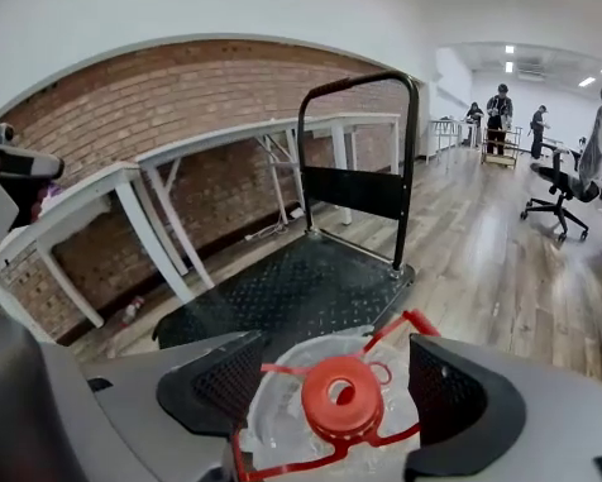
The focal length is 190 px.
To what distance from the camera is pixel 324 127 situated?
1.09m

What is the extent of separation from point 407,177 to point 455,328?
0.59m

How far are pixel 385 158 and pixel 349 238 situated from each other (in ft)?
5.94

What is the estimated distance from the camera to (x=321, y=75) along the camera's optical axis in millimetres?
1403

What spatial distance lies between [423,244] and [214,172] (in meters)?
1.42

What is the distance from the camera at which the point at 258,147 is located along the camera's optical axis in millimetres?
1347

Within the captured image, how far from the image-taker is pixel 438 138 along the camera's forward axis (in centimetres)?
281.5

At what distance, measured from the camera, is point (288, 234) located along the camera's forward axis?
1423 millimetres

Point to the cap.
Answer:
[339, 396]

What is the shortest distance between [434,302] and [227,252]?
1.33 metres

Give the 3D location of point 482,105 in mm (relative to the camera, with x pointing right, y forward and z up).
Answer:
(5136, 3353, 4091)

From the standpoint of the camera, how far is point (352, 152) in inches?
67.86

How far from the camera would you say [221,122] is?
44.89 inches

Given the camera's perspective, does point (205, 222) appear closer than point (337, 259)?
No

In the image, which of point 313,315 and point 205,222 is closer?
point 313,315

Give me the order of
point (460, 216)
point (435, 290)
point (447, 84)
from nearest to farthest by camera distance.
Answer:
point (435, 290) < point (460, 216) < point (447, 84)

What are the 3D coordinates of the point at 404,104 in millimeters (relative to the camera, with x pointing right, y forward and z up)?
(1485, 2251, 2092)

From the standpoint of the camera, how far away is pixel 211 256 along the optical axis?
1386 mm
